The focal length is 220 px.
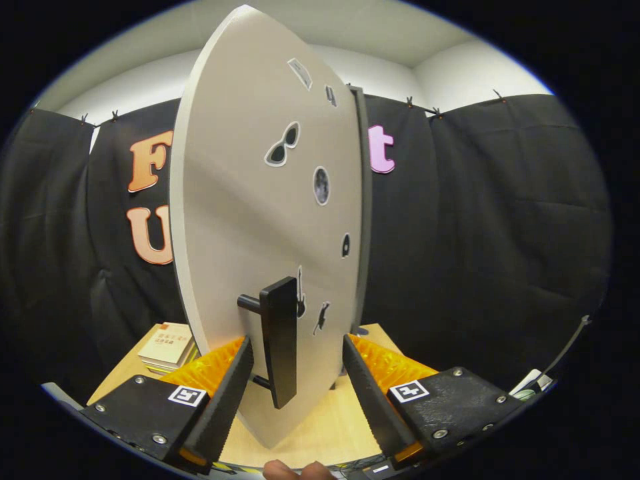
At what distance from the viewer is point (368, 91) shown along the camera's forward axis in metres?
0.909

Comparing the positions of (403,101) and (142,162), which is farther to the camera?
(403,101)

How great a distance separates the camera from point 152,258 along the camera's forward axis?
742 mm

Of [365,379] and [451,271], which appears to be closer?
[365,379]

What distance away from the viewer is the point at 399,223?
99.7cm

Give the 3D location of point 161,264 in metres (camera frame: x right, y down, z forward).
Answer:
(-0.676, 0.114, 0.756)

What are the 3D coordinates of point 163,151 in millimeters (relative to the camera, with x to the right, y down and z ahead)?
(-668, -465, 700)

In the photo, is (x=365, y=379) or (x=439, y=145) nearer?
(x=365, y=379)

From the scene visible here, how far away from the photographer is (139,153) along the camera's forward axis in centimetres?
67.2

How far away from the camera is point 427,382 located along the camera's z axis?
0.221 feet

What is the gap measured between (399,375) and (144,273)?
3.491 feet

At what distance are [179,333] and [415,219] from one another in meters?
1.183

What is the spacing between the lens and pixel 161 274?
76.1 centimetres

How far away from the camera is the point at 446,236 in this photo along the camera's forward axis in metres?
1.031

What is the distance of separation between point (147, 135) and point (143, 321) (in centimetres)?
107.6

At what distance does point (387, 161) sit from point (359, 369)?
1033 millimetres

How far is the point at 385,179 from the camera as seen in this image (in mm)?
955
